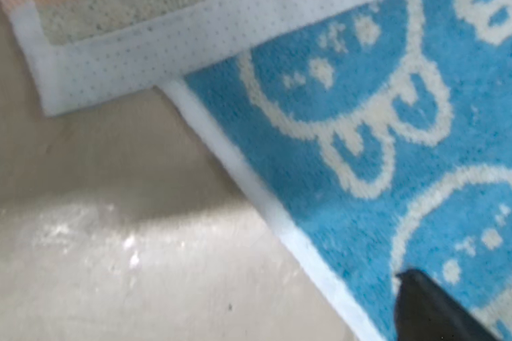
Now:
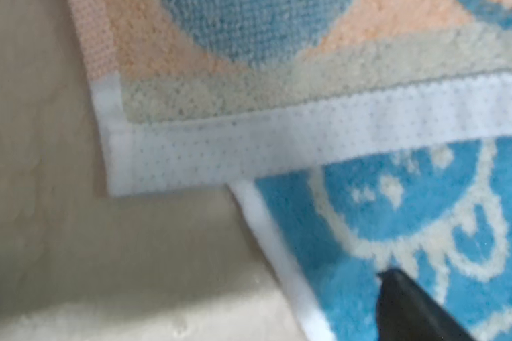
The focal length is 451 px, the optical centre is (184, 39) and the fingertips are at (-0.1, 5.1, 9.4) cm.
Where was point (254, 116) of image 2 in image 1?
[167, 19]
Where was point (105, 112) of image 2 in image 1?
[27, 39]
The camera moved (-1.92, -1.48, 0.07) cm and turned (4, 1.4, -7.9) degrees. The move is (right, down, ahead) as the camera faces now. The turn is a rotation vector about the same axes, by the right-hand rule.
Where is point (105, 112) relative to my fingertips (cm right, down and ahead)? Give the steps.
Match in image 1: (27, 39)
Lens distortion: small
Corrected for the turn = (27, 39) rotated by (-4, -1.4, 7.9) degrees = (14, 48)
Disparity in x = 14 - 105 = -91 px
Pixels from centre = 14 - 184 = -170 px
Depth = (focal length · move right - pixels from centre · move ahead) / disparity = (451 · (-1.92) - (-170) · 0.07) / (-91) = (-865.92 - (-11.9)) / (-91) = -854.02 / (-91) = 9.4 cm
Right of the camera = (x - centre x) · depth / focal length = (105 - 184) · 9.4 / 451 = -1.6 cm
Down from the camera = (y - centre y) · depth / focal length = (112 - 39) · 9.4 / 451 = 1.5 cm
Offset = (right, down, depth) - fingertips = (-1.6, 1.5, 9.4) - (-0.1, 5.1, 9.4) = (-1.5, -3.6, 0.0) cm
Between the fingers? no
